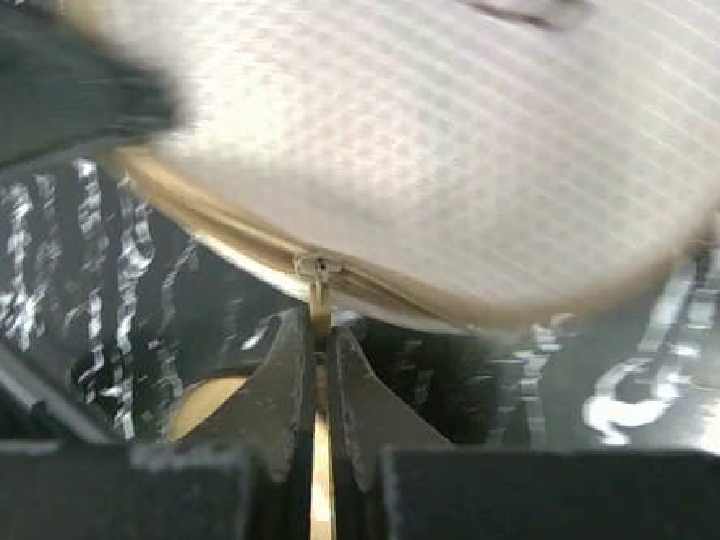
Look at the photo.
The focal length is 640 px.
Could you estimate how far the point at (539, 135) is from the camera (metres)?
0.123
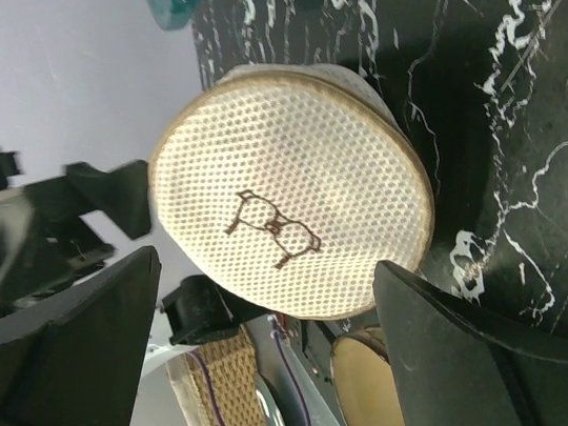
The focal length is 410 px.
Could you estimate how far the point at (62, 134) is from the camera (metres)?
0.656
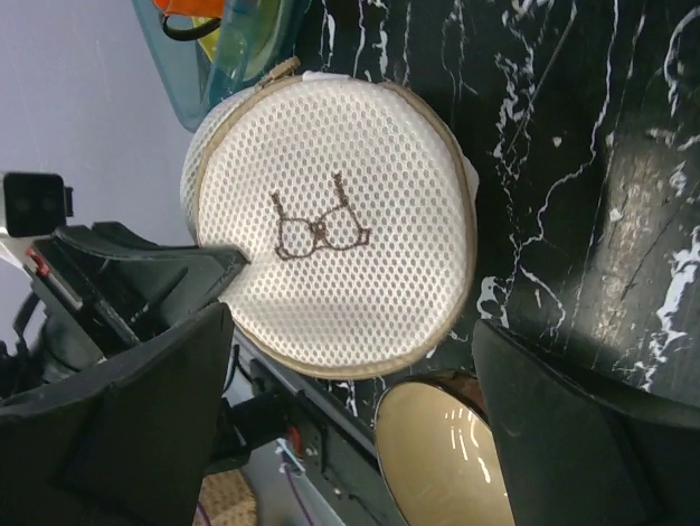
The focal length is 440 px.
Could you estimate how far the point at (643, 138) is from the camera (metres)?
0.198
